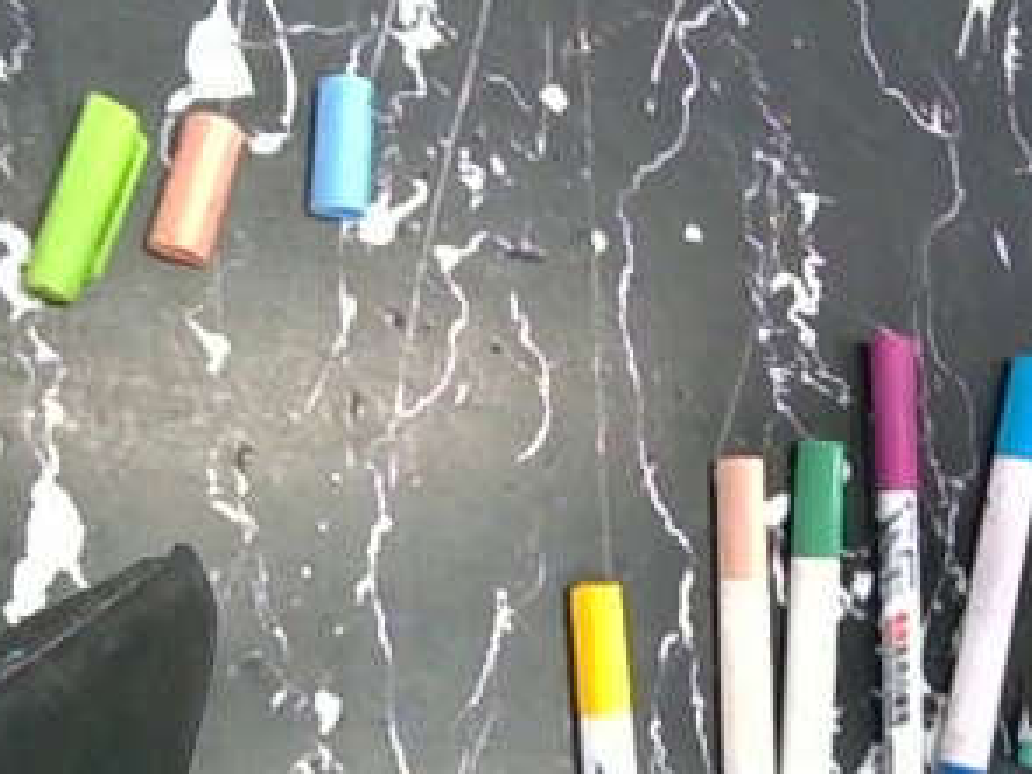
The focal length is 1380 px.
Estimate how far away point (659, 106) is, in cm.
34.7
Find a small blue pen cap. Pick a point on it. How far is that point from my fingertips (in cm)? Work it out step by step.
Where the fingertips would meet: at (609, 597), depth ≈ 14.9 cm
Small blue pen cap: at (344, 148), depth ≈ 30.2 cm
Forward = object depth − fingertip depth = 30.2 − 14.9 = 15.3 cm
Right of the fingertips ≈ -6.0 cm
Down from the fingertips ≈ -7.9 cm
Straight-line distance = √(forward² + right² + down²) = √(15.3² + (-6.0)² + (-7.9)²) = 18.2 cm
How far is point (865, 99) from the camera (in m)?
0.376
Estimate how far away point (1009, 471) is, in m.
0.382
